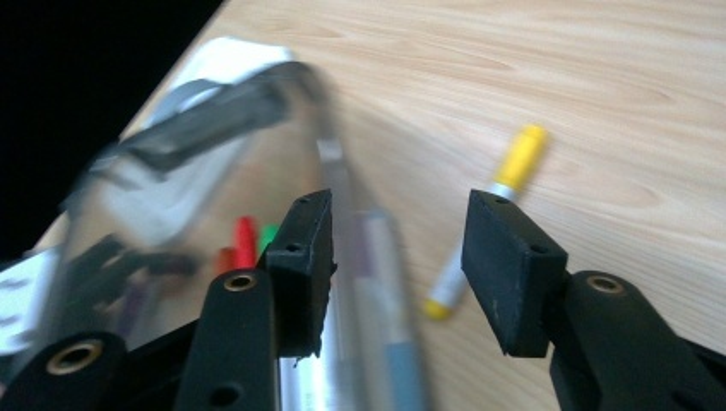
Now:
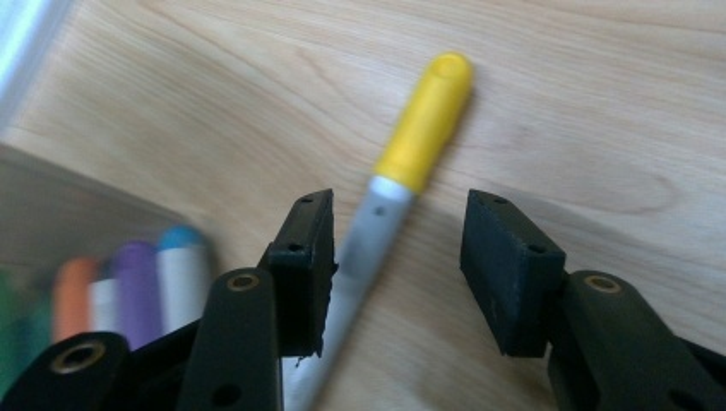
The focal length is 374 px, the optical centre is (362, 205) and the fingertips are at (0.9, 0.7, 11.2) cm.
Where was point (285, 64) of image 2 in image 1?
[432, 126]
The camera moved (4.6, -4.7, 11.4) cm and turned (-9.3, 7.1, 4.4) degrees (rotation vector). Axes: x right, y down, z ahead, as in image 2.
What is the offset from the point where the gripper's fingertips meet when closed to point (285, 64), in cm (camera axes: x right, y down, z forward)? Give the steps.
Same point in image 1: (432, 126)
Lens distortion: small
Without the rotation = (432, 126) rotated by (9.3, -7.1, -4.4) degrees = (378, 58)
Shift in x = 378 - 285 = 93 px
Pixels from centre = 378 - 362 = 16 px
Depth = (focal length · move right - pixels from centre · move ahead) / shift = (374 · 4.6 - 16 · 11.4) / 93 = (1720.4 - 182.4) / 93 = 1538 / 93 = 16.5 cm
Right of the camera = (x - centre x) · depth / focal length = (285 - 362) · 16.5 / 374 = -3.4 cm
Down from the camera = (y - centre y) · depth / focal length = (64 - 205) · 16.5 / 374 = -6.2 cm
From the fingertips = (right, down, depth) - fingertips = (-3.4, -6.2, 16.5) - (0.9, 0.7, 11.2) = (-4.3, -6.9, 5.3) cm
Would the fingertips close on that exact spot? no
